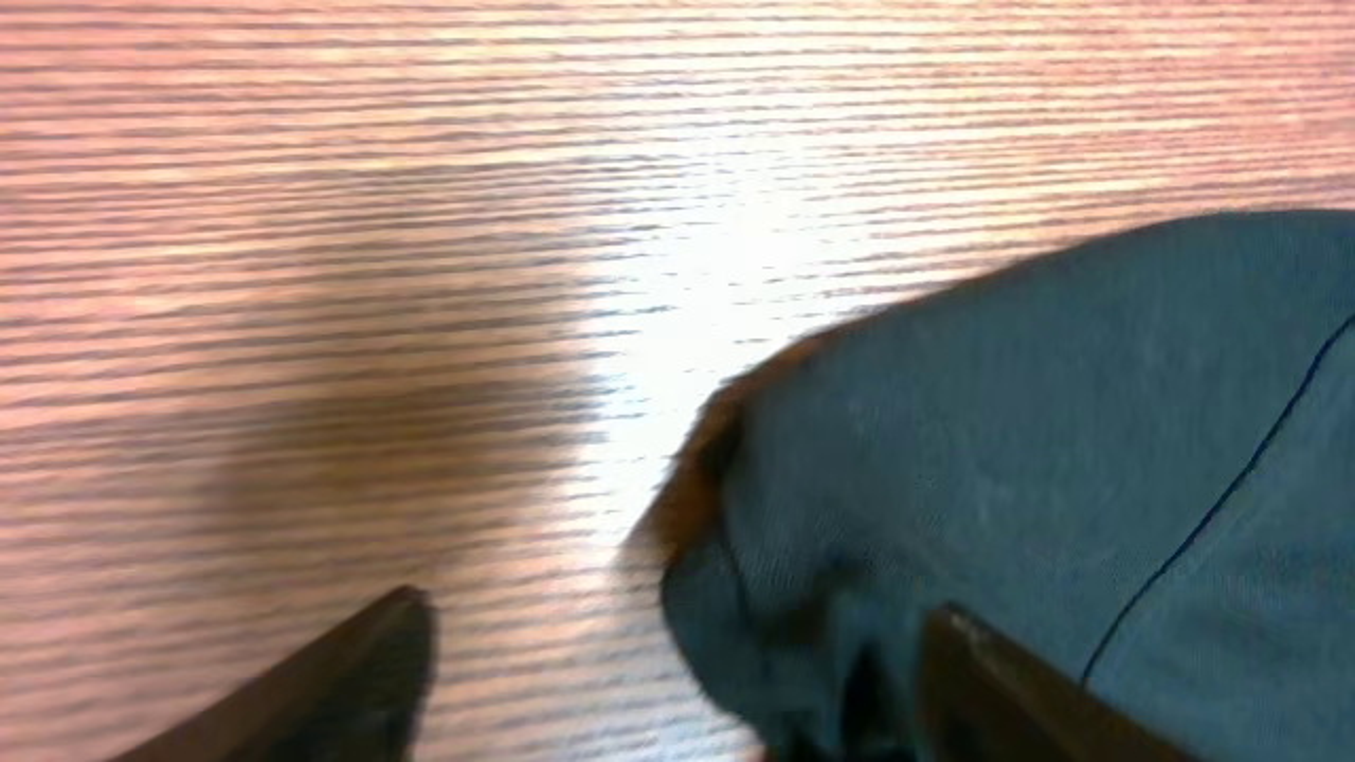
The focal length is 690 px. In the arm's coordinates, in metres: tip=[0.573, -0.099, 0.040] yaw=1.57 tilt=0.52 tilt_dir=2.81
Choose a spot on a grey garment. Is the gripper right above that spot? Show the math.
Grey garment: at (1008, 458)
Going straight down, the gripper lands at: (634, 556)
Error right in the picture ≈ 0.075 m
Error up in the picture ≈ 0.020 m
Picture right, in the arm's axes = (cos(yaw), sin(yaw)) = (cos(1.57), sin(1.57)) = (0.001, 1.000)
Picture up, in the arm's axes = (-sin(yaw), cos(yaw)) = (-1.000, 0.001)
Move = error right * picture right + error up * picture up = 0.075 * (0.001, 1.000) + 0.020 * (-1.000, 0.001) = (-0.020, 0.075) m
Goal = tip + move = (0.573, -0.099) + (-0.020, 0.075) = (0.553, -0.024) m
Length of the move = sqrt((-0.020)^2 + 0.075^2) = 0.078 m
Lined up (within 0.02 m)? 0.078 >= 0.02, so no
